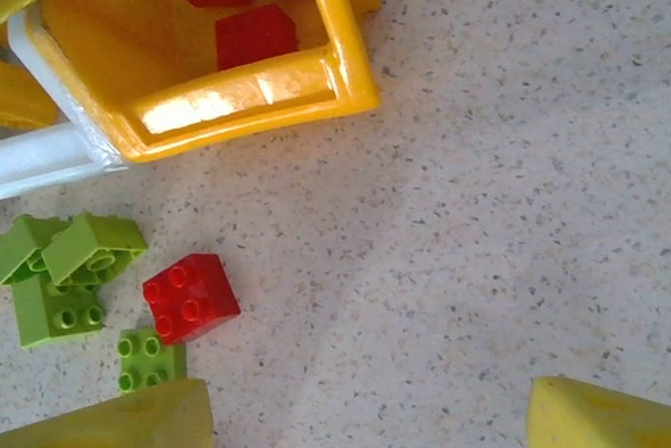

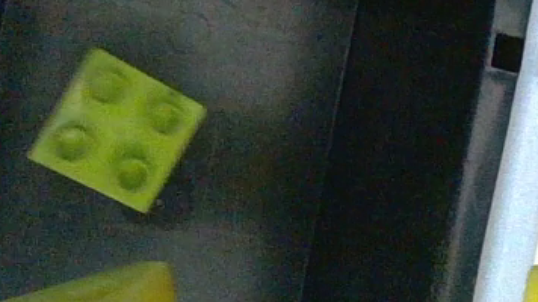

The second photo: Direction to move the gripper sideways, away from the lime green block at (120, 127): right.
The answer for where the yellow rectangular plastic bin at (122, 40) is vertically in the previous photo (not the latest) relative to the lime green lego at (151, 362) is up.
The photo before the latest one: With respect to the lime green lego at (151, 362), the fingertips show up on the right side of the frame.
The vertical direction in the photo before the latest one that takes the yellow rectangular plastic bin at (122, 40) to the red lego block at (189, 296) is down.
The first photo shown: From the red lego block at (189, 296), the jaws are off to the right as seen in the photo.
